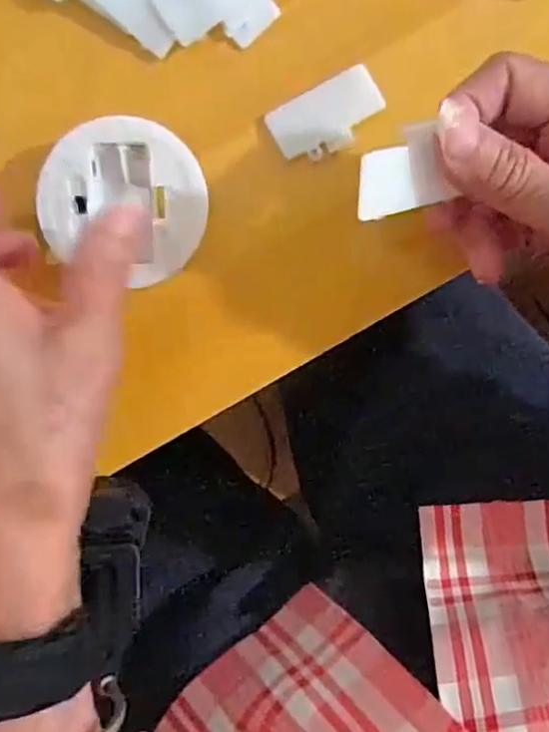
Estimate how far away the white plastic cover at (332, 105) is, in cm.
28.0
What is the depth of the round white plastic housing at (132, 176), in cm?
27.3
